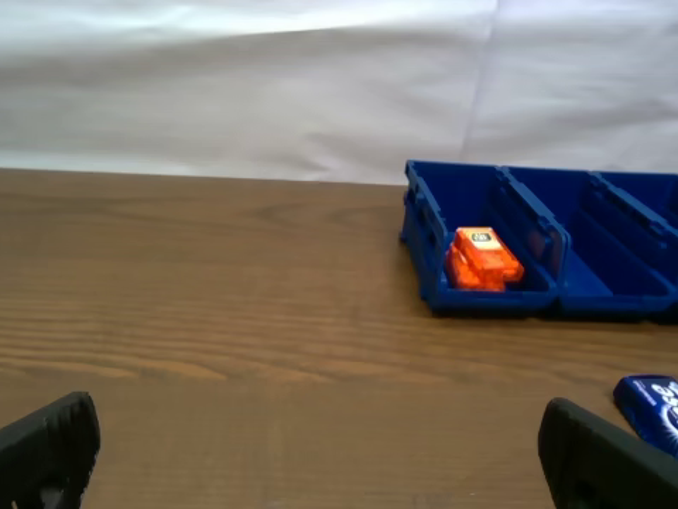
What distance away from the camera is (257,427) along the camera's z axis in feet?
0.933

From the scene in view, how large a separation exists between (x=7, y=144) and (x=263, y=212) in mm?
341

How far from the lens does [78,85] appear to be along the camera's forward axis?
514 millimetres

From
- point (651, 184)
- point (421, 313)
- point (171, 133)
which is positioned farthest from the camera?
point (171, 133)

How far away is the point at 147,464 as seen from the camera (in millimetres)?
255

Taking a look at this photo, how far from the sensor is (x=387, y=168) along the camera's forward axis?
592 millimetres

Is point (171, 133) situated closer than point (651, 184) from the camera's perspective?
No

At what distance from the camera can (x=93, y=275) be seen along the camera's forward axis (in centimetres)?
39.7

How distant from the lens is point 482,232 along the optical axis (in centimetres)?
41.4

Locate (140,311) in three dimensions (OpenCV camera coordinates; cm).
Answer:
(-16.2, 4.7, 36.3)

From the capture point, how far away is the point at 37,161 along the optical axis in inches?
21.96

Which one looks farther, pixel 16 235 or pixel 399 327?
pixel 16 235

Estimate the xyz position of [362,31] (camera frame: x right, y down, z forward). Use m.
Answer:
(0.025, -0.245, 0.505)

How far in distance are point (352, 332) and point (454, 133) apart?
324mm

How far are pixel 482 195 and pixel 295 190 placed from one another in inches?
8.87

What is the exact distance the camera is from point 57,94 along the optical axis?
20.36 inches

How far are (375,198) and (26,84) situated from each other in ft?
1.432

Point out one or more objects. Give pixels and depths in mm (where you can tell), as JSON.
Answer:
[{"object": "orange candy", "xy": [485, 260], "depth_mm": 389}, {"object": "white backdrop", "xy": [178, 85], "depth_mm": 522}, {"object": "tray", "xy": [574, 283]}]
